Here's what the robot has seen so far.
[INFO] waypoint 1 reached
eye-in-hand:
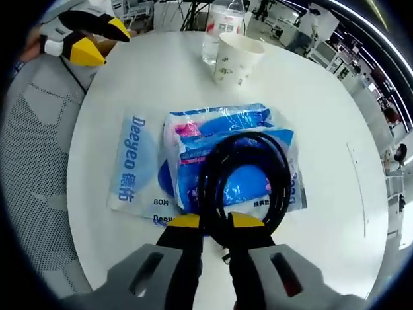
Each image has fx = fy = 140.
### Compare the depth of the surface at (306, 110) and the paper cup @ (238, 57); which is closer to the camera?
The paper cup @ (238, 57), it seems.

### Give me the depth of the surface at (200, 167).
4.8 inches from the camera.

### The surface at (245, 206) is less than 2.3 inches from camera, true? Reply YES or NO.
NO

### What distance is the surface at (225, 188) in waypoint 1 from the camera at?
5.1 inches.

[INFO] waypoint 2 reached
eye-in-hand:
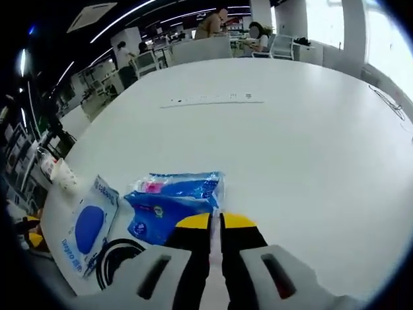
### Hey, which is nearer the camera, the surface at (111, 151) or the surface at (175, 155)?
It's the surface at (175, 155).

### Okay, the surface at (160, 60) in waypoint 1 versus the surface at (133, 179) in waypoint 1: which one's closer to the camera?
The surface at (133, 179) in waypoint 1 sits closer.

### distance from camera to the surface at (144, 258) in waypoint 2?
Roughly 2.0 inches from the viewpoint.

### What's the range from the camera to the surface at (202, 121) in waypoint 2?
It's 13.2 inches away.

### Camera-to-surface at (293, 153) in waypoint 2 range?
About 8.9 inches.

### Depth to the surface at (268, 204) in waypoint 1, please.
Looks like 5.3 inches.

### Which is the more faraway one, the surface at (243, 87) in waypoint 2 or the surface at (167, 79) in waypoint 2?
the surface at (167, 79) in waypoint 2

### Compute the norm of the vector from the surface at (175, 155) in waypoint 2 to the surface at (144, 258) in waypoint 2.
Just about 9.4 inches.

